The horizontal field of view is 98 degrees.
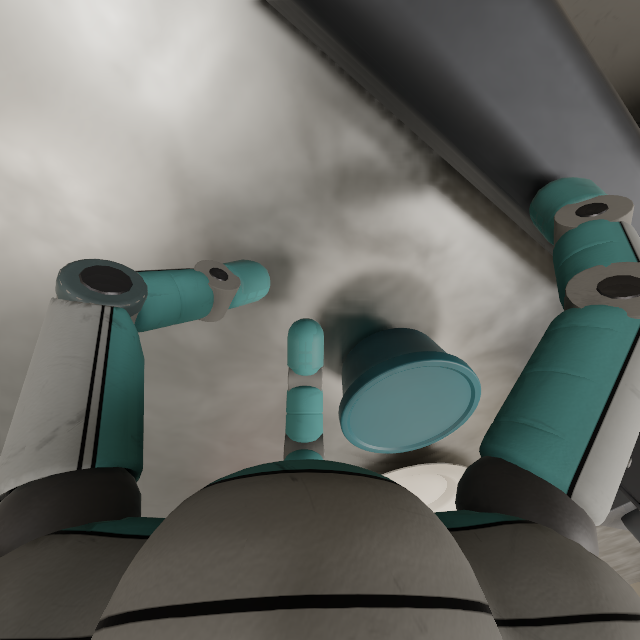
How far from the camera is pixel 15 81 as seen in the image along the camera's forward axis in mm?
117

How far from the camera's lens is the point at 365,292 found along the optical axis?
0.647ft

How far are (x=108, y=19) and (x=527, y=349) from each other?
0.34 m

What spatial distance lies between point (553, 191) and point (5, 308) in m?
0.30

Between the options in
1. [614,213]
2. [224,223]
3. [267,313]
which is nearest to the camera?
[614,213]

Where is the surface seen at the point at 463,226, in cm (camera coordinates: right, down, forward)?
(9.2, -6.0, 17.8)

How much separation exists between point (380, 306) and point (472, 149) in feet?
0.36

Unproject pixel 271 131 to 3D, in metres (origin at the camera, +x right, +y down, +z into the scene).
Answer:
(-0.024, -0.094, 0.138)

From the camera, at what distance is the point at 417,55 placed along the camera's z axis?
0.300 feet

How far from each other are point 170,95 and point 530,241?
0.745 ft

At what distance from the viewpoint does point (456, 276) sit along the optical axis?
0.20 meters

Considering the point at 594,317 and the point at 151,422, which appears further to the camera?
the point at 151,422

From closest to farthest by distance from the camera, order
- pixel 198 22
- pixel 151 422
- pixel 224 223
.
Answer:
pixel 198 22 < pixel 224 223 < pixel 151 422

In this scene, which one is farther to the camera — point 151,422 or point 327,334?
point 151,422

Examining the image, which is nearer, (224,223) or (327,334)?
(224,223)

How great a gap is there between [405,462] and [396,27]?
1.245 ft

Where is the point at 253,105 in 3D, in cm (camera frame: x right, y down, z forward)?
(-3.1, -10.1, 13.1)

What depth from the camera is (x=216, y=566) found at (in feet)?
0.08

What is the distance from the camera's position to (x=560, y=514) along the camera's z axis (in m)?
0.05

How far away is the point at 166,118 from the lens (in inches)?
5.12

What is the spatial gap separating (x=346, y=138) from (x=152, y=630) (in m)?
0.17

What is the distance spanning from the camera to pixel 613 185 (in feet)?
0.41

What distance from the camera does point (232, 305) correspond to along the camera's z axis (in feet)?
0.42
